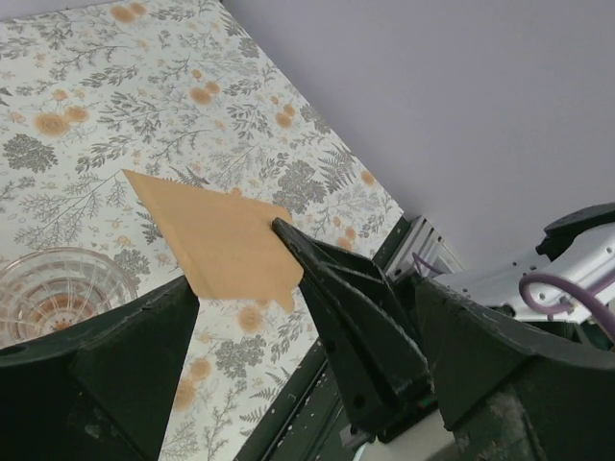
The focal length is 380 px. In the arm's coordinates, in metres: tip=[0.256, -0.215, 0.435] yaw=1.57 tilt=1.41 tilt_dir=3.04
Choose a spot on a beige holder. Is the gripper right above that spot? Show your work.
Beige holder: at (232, 256)
Spot straight below the gripper: (128, 391)
Gap right in the image ≈ -0.019 m, after correcting for the viewing angle (in raw pixels, the point is right of the landing spot)
Gap up in the image ≈ 0.020 m
Image right, in the arm's axes = (cos(yaw), sin(yaw)) = (cos(1.57), sin(1.57)) = (0.001, 1.000)
Image up, in the arm's axes = (-sin(yaw), cos(yaw)) = (-1.000, 0.001)
Move = gap right · image right + gap up · image up = -0.019 · (0.001, 1.000) + 0.020 · (-1.000, 0.001) = (-0.020, -0.019) m
New position = tip + move = (0.256, -0.215) + (-0.020, -0.019) = (0.236, -0.234) m
Distance to move = √((-0.020)² + (-0.019)²) = 0.028 m
Lined up (within 0.02 m)? 0.028 ≥ 0.02, so no
